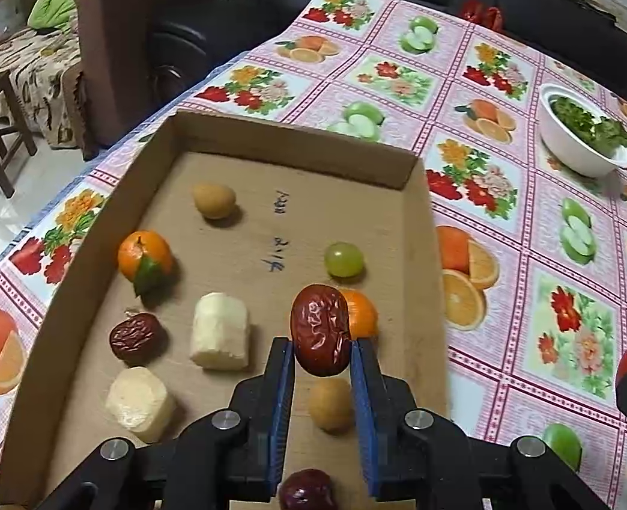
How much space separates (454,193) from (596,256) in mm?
161

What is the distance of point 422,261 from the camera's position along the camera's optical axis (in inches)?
9.20

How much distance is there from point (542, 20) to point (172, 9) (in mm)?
1420

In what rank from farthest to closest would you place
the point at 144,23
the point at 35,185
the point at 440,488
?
the point at 35,185, the point at 144,23, the point at 440,488

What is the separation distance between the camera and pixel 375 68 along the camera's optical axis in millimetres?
423

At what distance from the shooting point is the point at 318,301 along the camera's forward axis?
4.81 inches

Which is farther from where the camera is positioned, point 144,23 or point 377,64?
point 144,23

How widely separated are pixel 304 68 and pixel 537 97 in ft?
1.08

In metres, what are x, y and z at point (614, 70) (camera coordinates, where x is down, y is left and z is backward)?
(-0.737, -1.197, -0.973)

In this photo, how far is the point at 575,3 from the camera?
978mm

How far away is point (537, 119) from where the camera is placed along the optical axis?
40.9 cm

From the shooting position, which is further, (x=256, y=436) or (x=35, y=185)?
(x=35, y=185)

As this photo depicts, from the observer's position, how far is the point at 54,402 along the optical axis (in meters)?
0.16

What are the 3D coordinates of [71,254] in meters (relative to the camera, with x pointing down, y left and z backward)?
(0.000, 0.173, -0.225)

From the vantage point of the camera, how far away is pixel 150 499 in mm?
65

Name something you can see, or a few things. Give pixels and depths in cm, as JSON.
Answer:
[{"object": "brown armchair", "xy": [140, 9], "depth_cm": 99.7}, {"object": "cardboard tray", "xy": [417, 243], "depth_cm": 24.7}, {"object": "wrinkled red date", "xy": [319, 328], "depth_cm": 11.7}]

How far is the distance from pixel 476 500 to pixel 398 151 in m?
0.26

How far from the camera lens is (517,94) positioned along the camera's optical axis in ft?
1.39
